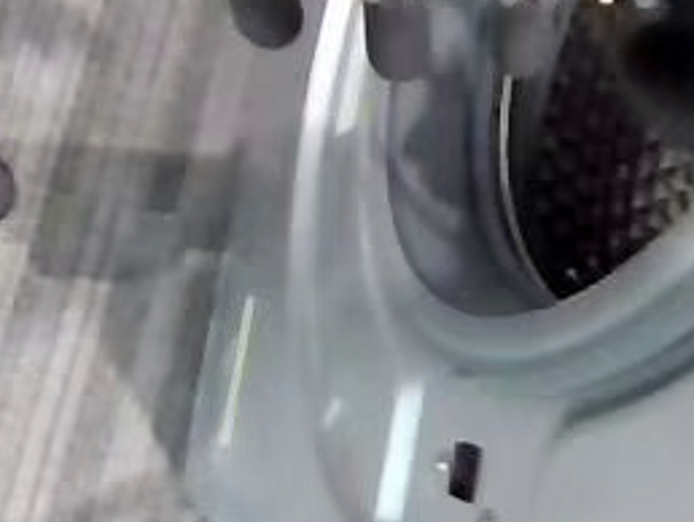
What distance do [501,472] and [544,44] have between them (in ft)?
0.47

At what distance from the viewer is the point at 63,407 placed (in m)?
0.65

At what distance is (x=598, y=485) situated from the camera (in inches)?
8.24

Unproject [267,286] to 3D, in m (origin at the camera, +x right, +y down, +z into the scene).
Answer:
(-0.046, 0.014, 0.515)

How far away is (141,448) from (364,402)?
0.35 meters

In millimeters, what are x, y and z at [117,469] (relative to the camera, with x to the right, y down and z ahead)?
(-167, 154, 659)

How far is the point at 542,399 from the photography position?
0.798ft

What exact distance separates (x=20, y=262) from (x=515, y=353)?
47.4cm

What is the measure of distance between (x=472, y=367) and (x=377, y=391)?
7.6 centimetres

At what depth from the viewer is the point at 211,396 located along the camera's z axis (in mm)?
595

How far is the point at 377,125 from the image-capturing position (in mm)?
410

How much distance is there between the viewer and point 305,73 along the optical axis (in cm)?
53.7

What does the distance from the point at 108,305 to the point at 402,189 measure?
0.34 metres

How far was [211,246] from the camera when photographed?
0.68m

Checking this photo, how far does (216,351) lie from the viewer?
605mm

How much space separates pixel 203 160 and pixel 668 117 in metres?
0.64

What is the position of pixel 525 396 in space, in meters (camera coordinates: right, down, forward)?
(0.056, 0.042, 0.252)

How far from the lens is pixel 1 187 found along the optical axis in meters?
0.62
